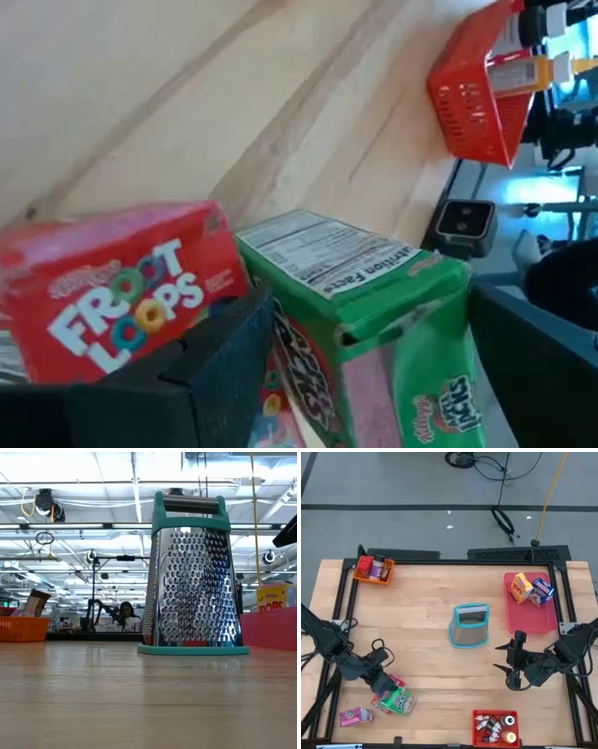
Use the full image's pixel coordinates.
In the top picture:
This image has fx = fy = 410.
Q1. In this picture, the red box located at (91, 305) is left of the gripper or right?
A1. Left, judging by the image.

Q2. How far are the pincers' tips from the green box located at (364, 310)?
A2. Roughly 1.4 cm.

